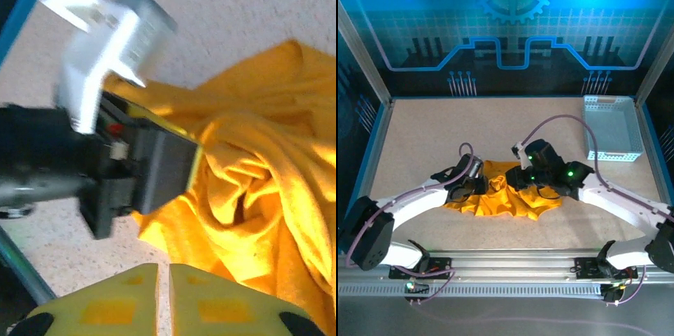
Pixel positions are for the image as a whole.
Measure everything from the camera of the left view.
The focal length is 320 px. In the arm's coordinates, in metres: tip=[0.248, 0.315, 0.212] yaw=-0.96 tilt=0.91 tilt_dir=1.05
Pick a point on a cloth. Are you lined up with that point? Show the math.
Cloth: at (306, 165)
Going straight down, the gripper lands at: (270, 274)
Error right in the picture ≈ 0.036 m
Error up in the picture ≈ 0.060 m
Picture right, in the arm's axes = (cos(yaw), sin(yaw)) = (cos(-0.96), sin(-0.96)) = (0.574, -0.819)
Picture up, in the arm's axes = (-sin(yaw), cos(yaw)) = (0.819, 0.574)
Move = error right × picture right + error up × picture up = 0.036 × (0.574, -0.819) + 0.060 × (0.819, 0.574) = (0.070, 0.005) m
Goal = tip + move = (0.248, 0.315) + (0.070, 0.005) = (0.318, 0.320) m
Distance to move = √(0.070² + 0.005²) = 0.070 m
Lined up (within 0.02 m)? 0.070 ≥ 0.02, so no
